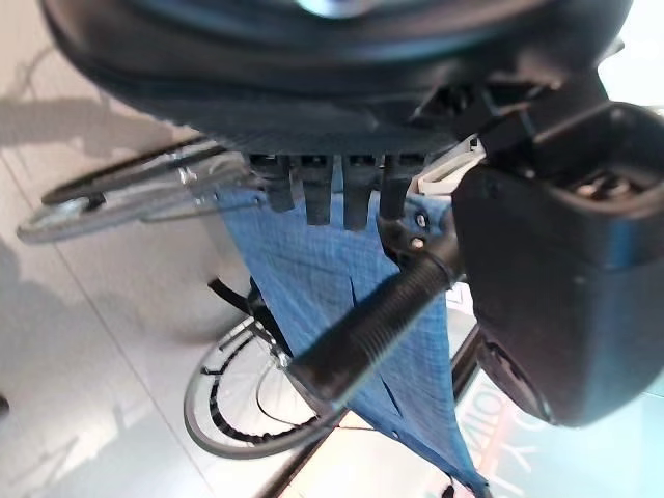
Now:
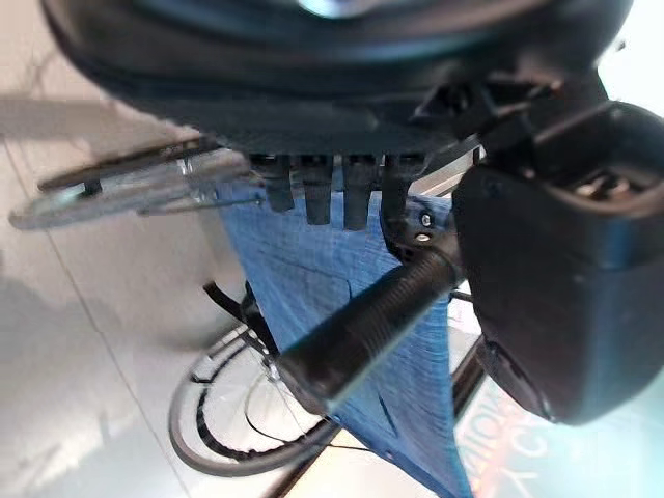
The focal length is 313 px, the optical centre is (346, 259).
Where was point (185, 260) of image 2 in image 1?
[188, 258]
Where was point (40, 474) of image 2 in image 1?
[61, 466]
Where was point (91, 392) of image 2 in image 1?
[106, 388]
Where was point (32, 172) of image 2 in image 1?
[34, 185]
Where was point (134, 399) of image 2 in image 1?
[146, 393]
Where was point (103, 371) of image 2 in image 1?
[115, 368]
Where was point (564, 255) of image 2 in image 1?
on the gripper
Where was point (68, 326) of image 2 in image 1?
[80, 326]
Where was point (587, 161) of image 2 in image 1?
on the gripper
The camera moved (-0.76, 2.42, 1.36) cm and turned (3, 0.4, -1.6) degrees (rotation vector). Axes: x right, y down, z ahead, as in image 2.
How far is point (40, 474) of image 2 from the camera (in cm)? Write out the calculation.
In image 1: (61, 466)
Lens distortion: too large to triangulate
Depth ≈ 60.1 cm
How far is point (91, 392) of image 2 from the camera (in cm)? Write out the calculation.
In image 1: (106, 388)
Lens distortion: small
Without the rotation = (106, 388) rotated by (-3, -0.4, 1.6) degrees = (93, 401)
Shift in y = 401 - 392 = 9 px, too small to triangulate
Depth ≈ 65.3 cm
